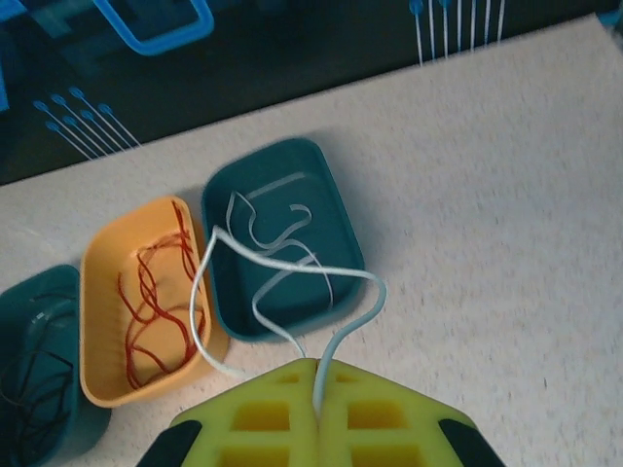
| the spot at pixel (138, 24) minus the spot at pixel (375, 345) depth | 10.9 cm |
| the spot at pixel (604, 31) vs the spot at pixel (580, 431) nearer | the spot at pixel (580, 431) |
| Euclidean the spot at pixel (381, 117)–the spot at pixel (516, 389) | 37.7 cm |
| depth order the spot at pixel (525, 22) vs the spot at pixel (516, 389) - farther | the spot at pixel (525, 22) |
| the spot at pixel (381, 117) depth (from camera) | 54.0 cm |
| the spot at pixel (580, 431) to the spot at pixel (604, 31) straight line | 49.0 cm |
